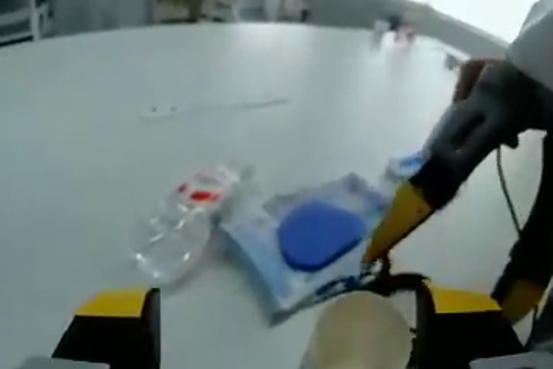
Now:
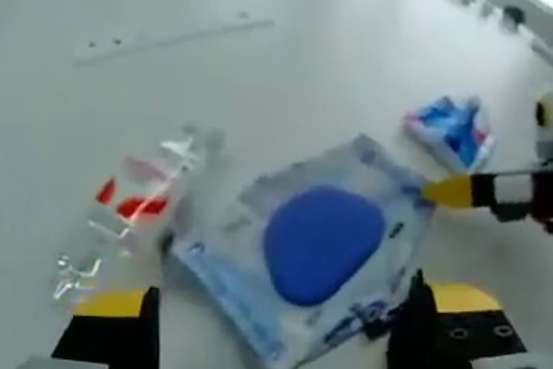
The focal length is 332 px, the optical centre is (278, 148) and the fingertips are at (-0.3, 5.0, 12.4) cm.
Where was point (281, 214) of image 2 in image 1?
[290, 217]
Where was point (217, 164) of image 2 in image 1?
[247, 189]
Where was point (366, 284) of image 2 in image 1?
[348, 262]
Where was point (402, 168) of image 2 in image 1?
[378, 194]
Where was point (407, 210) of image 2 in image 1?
[380, 220]
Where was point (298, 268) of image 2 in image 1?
[300, 248]
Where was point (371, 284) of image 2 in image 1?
[351, 262]
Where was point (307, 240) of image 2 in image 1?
[308, 233]
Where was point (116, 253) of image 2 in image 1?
[171, 237]
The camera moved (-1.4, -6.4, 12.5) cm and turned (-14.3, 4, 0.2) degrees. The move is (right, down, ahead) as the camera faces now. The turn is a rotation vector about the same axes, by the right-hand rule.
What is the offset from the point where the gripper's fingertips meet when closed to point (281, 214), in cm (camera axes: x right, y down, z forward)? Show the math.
In image 1: (290, 217)
Lens distortion: small
Without the rotation = (290, 217) rotated by (14.3, -4, -0.2) degrees = (267, 133)
Disparity in y = 133 - 214 = -81 px
Pixels from centre = 133 - 148 = -15 px
Depth = (focal length · move down - pixels from centre · move ahead) / disparity = (332 · (-6.4) - (-15) · 12.5) / (-81) = (-2124.8 - (-187.5)) / (-81) = -1937.3 / (-81) = 23.9 cm
Right of the camera = (x - centre x) · depth / focal length = (281 - 278) · 23.9 / 332 = 0.2 cm
Down from the camera = (y - centre y) · depth / focal length = (214 - 148) · 23.9 / 332 = 4.8 cm
Offset = (right, down, depth) - fingertips = (0.2, 4.8, 23.9) - (-0.3, 5.0, 12.4) = (0.5, -0.2, 11.5) cm
Between the fingers? no
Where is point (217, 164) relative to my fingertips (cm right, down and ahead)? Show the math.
In image 1: (247, 189)
Lens distortion: small
Without the rotation = (247, 189) rotated by (14.3, -4, -0.2) degrees = (223, 106)
Disparity in y = 106 - 164 = -58 px
Pixels from centre = 106 - 148 = -42 px
Depth = (focal length · move down - pixels from centre · move ahead) / disparity = (332 · (-6.4) - (-42) · 12.5) / (-58) = (-2124.8 - (-525)) / (-58) = -1599.8 / (-58) = 27.6 cm
Right of the camera = (x - centre x) · depth / focal length = (217 - 278) · 27.6 / 332 = -5.1 cm
Down from the camera = (y - centre y) · depth / focal length = (164 - 148) · 27.6 / 332 = 1.3 cm
Offset = (right, down, depth) - fingertips = (-5.1, 1.3, 27.6) - (-0.3, 5.0, 12.4) = (-4.8, -3.7, 15.2) cm
Between the fingers? no
